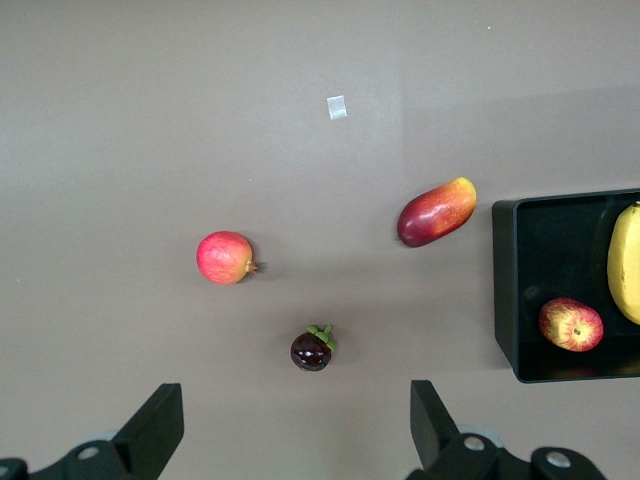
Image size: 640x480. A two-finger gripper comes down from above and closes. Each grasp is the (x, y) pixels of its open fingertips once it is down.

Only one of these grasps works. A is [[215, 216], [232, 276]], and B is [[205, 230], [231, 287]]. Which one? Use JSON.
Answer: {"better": "B", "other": "finger_hits_object"}

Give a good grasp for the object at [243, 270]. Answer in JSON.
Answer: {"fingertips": [[208, 230], [244, 282]]}

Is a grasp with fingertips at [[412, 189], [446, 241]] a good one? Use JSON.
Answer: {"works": true}

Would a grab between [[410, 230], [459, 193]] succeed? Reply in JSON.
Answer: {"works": false, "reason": "too_narrow"}

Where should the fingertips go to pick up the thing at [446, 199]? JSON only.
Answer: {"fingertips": [[421, 185], [448, 238]]}

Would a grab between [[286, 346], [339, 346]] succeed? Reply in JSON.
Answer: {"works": true}

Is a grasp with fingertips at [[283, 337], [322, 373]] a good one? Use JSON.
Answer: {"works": true}

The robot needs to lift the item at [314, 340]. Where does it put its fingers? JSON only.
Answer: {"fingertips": [[286, 340], [338, 352]]}

